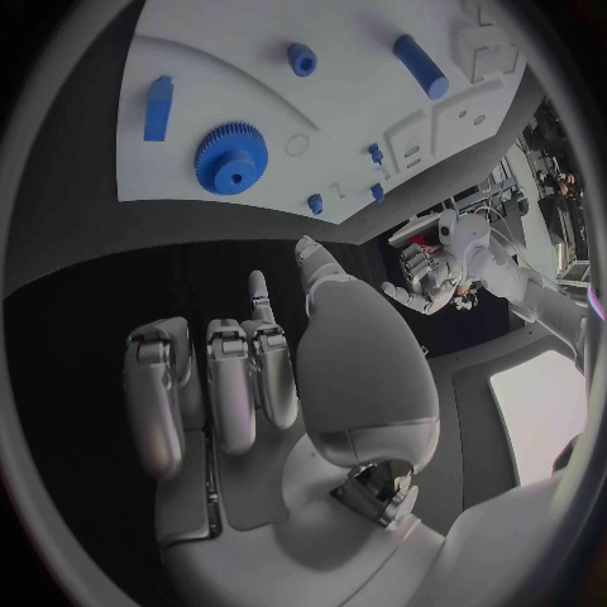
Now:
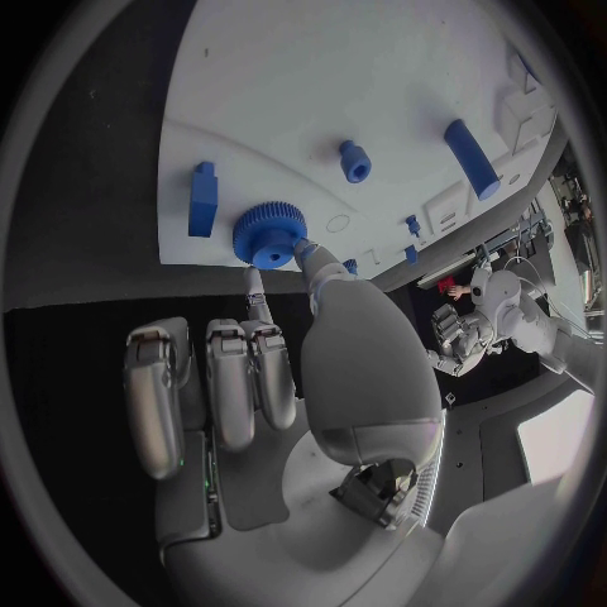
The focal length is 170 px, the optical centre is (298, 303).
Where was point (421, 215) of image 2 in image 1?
[384, 144]
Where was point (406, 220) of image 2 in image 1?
[369, 149]
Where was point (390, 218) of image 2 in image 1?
[351, 144]
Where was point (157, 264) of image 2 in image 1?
[115, 204]
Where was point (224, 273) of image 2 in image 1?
[185, 212]
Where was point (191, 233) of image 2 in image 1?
[147, 137]
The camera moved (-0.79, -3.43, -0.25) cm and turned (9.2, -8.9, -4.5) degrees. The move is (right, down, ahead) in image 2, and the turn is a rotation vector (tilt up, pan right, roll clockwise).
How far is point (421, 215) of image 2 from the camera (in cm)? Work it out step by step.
Same point in image 1: (384, 144)
Lens distortion: too large to triangulate
Depth by eye ≈ 16.5 cm
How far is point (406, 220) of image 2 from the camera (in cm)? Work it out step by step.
Same point in image 1: (369, 149)
Lens distortion: too large to triangulate
Depth by eye ≈ 16.8 cm
